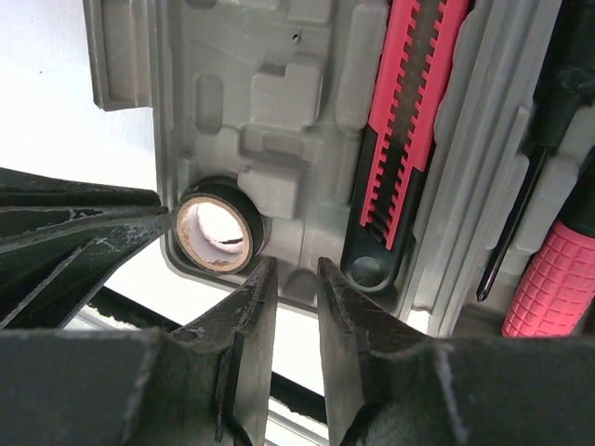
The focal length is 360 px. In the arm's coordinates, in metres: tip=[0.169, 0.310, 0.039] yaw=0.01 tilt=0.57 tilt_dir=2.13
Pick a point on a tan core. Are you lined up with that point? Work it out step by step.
Tan core: pixel (249, 212)
Spot straight below the gripper: (312, 239)
Offset right in the image: about -0.025 m
Offset up in the image: about 0.015 m
Image right, in the arm's axes = (cos(yaw), sin(yaw)) = (cos(0.01), sin(0.01)) = (1.000, 0.010)
Image up, in the arm's axes = (-sin(yaw), cos(yaw)) = (-0.010, 1.000)
Move = offset right * image right + offset up * image up = -0.025 * (1.000, 0.010) + 0.015 * (-0.010, 1.000) = (-0.025, 0.015) m
Goal = tip + move = (0.169, 0.310) + (-0.025, 0.015) = (0.144, 0.325) m
Distance to move = sqrt((-0.025)^2 + 0.015^2) = 0.029 m
Lined up (within 0.02 m)? 0.029 >= 0.02, so no
